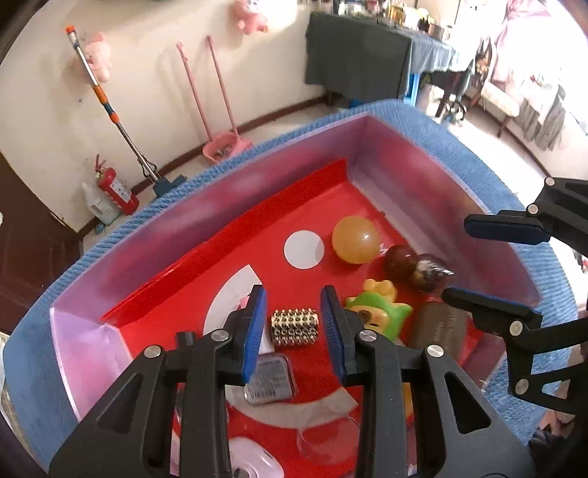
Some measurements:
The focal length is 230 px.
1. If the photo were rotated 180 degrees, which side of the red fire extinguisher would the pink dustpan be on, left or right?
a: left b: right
a
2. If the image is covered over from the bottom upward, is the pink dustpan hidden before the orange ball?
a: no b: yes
a
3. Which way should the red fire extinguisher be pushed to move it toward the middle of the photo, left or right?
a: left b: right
b
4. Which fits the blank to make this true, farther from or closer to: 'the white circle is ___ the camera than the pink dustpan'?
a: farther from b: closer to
b
